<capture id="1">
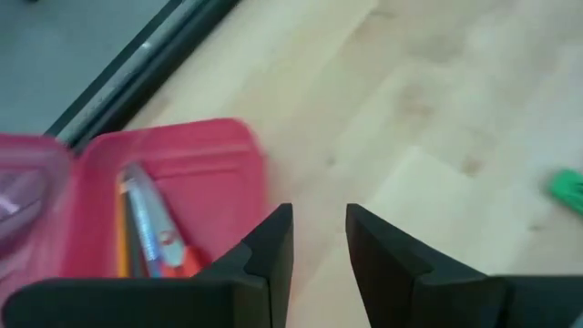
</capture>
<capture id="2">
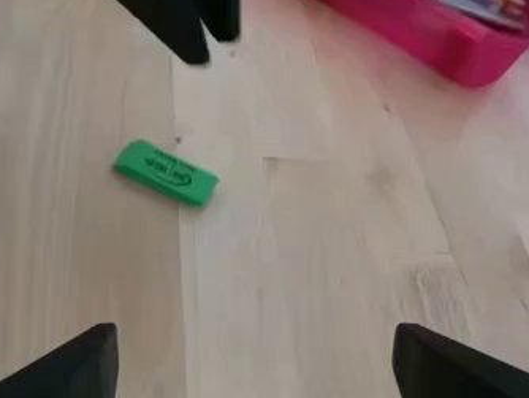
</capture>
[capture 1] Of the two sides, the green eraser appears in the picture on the right.
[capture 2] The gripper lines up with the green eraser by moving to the left.
